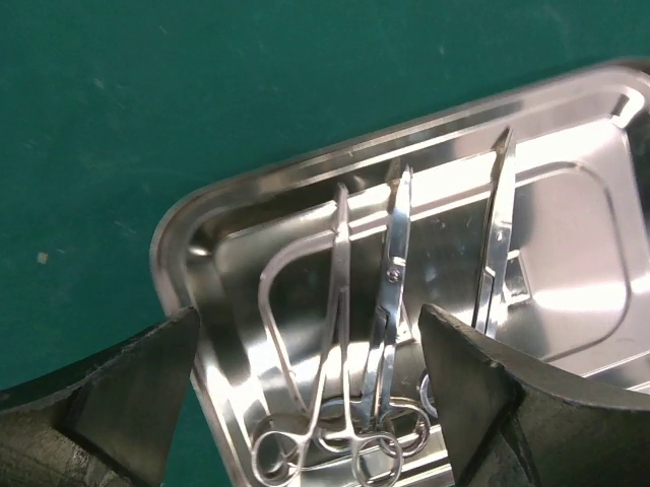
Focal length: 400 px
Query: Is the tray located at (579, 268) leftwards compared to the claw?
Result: No.
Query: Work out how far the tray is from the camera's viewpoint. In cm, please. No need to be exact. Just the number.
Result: 19
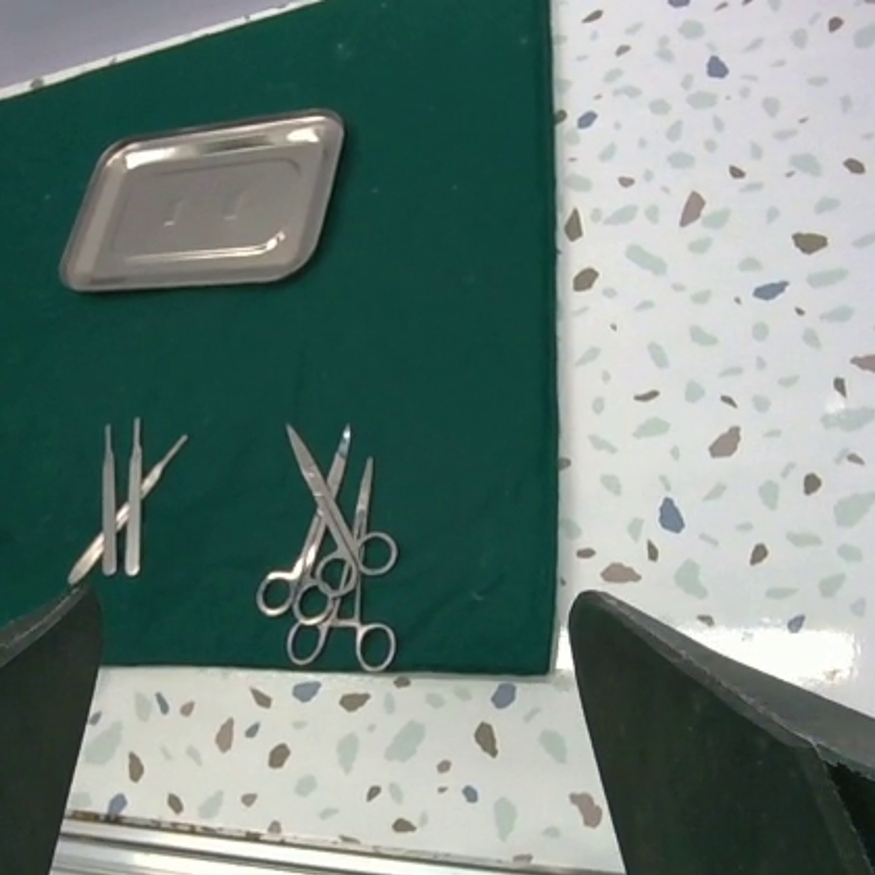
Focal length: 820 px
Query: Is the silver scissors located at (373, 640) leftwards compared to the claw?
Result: No.
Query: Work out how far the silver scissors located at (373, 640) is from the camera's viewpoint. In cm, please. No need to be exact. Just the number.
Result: 49
